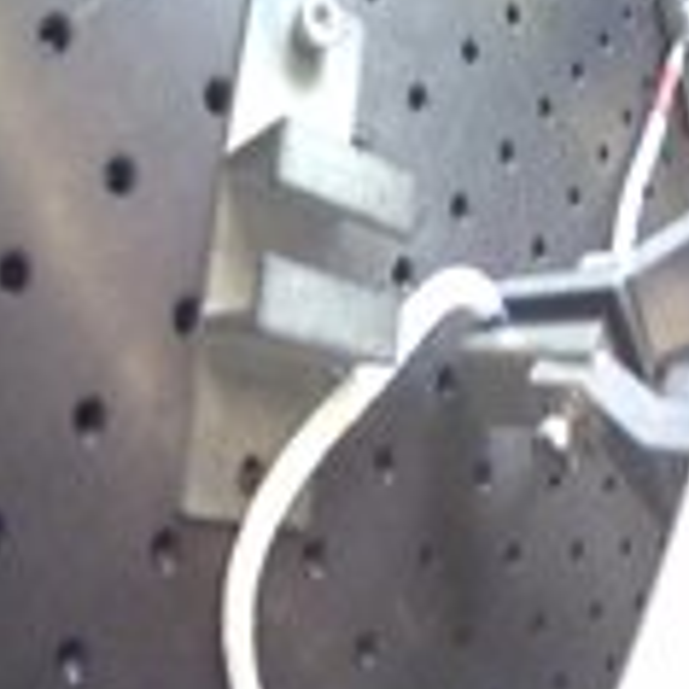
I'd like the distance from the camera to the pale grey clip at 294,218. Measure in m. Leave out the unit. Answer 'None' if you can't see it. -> 0.127
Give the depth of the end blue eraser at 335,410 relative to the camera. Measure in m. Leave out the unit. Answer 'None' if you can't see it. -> None
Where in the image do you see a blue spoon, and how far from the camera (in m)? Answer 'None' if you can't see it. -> None
